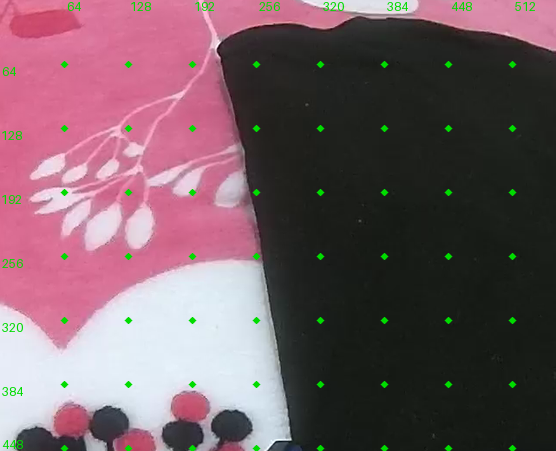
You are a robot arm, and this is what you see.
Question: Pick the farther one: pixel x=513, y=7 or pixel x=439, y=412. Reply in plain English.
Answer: Pixel x=513, y=7, I'd say.

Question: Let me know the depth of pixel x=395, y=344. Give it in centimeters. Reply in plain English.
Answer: It's 18.2 centimetres away.

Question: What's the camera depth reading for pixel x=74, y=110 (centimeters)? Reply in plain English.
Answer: Looks like 29.7 centimetres.

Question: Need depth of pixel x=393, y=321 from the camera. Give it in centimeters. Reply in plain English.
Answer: I'd estimate 18.8 centimetres.

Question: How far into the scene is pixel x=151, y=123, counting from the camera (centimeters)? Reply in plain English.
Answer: It's 28.9 centimetres away.

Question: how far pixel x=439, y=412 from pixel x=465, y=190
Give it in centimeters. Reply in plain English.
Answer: I'd say 10.1 centimetres.

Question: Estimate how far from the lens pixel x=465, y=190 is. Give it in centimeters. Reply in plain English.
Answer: Approximately 23.8 centimetres.

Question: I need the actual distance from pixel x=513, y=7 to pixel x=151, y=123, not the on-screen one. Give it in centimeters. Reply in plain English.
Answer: They're about 36.1 centimetres apart.

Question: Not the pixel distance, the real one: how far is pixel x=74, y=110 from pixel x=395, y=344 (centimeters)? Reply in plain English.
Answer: They're about 19.6 centimetres apart.

